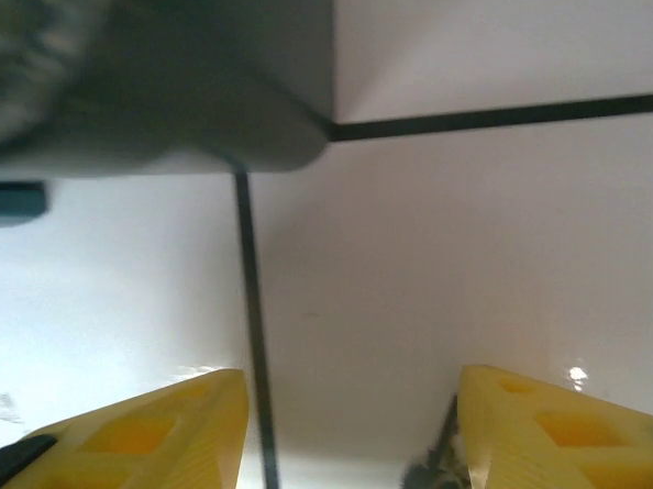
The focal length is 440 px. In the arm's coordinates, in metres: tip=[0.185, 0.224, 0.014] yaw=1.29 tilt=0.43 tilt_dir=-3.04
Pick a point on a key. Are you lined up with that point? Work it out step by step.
Key: at (433, 462)
Where the gripper would land: (357, 377)
Error right in the picture: about 0.017 m
Error up in the picture: about -0.020 m
Picture right, in the arm's axes = (cos(yaw), sin(yaw)) = (cos(1.29), sin(1.29)) = (0.277, 0.961)
Picture up, in the arm's axes = (-sin(yaw), cos(yaw)) = (-0.961, 0.277)
Move = error right * picture right + error up * picture up = 0.017 * (0.277, 0.961) + (-0.020) * (-0.961, 0.277) = (0.024, 0.011) m
New position = tip + move = (0.185, 0.224) + (0.024, 0.011) = (0.209, 0.235) m
Distance to move = sqrt(0.024^2 + 0.011^2) = 0.026 m
Lined up (within 0.02 m)? 0.026 >= 0.02, so no
